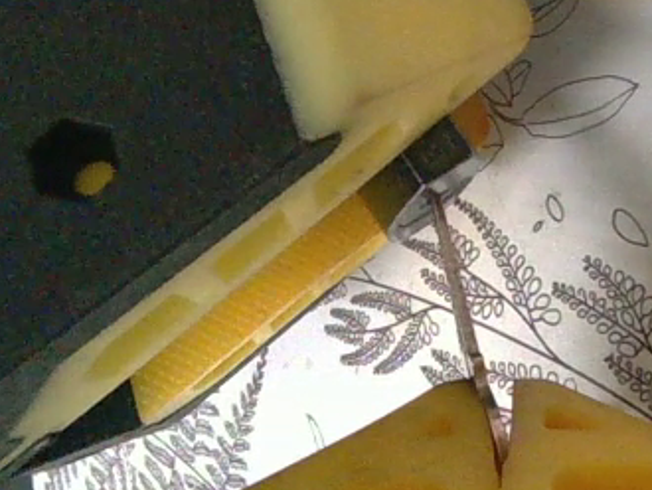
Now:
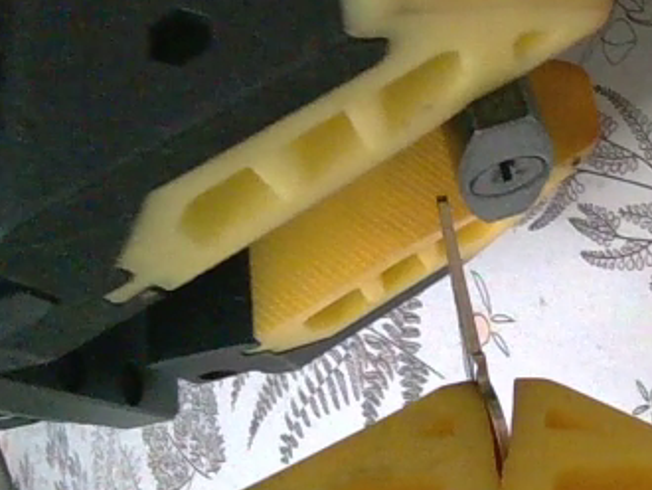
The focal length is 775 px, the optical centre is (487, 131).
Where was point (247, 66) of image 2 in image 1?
moved
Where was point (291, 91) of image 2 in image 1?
moved
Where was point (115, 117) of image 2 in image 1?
moved
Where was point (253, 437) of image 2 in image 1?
out of view
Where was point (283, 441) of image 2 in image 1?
out of view
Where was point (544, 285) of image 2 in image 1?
hidden
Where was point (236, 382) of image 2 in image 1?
out of view
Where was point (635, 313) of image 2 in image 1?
out of view
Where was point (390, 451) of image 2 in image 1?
on the gripper
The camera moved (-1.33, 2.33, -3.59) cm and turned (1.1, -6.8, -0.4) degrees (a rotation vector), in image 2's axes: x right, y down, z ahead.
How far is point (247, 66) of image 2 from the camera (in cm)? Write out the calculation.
Same point in image 1: it moved, so can't triangulate
Depth by eye ≈ 6.8 cm
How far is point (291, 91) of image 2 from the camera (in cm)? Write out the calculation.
Same point in image 1: it moved, so can't triangulate
Depth by eye ≈ 7.0 cm
